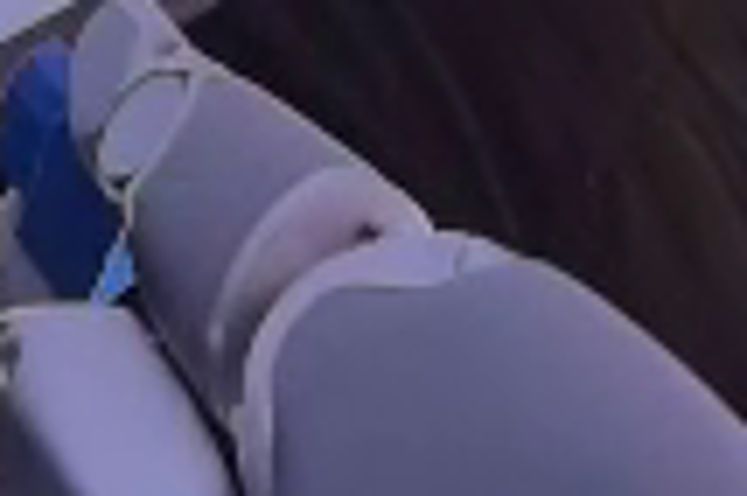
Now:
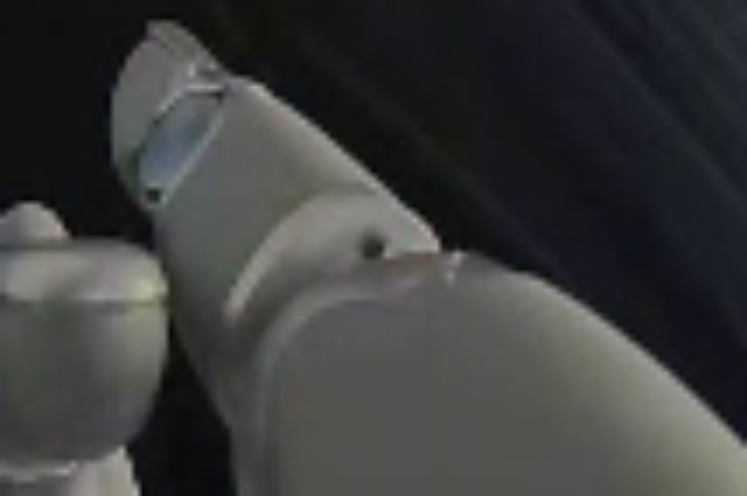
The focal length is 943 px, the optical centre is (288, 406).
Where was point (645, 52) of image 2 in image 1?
out of view
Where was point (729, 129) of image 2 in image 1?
out of view
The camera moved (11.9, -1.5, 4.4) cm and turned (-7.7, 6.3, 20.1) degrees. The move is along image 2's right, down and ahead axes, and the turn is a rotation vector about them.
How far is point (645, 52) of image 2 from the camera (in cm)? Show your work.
In image 1: out of view, so can't triangulate
Depth by eye: about 173.4 cm
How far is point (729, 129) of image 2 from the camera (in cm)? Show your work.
In image 1: out of view, so can't triangulate
Depth by eye: about 183.1 cm
